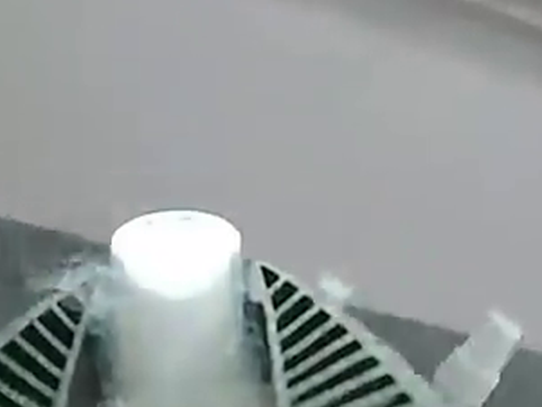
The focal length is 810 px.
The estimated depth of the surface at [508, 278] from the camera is 603 mm.
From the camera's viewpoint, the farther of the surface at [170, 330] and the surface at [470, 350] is the surface at [470, 350].
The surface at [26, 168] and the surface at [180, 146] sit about 99 mm from each other.
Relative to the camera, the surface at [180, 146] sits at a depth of 507 mm.
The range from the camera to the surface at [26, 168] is 496 mm.
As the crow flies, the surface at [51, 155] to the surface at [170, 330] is 402 mm.
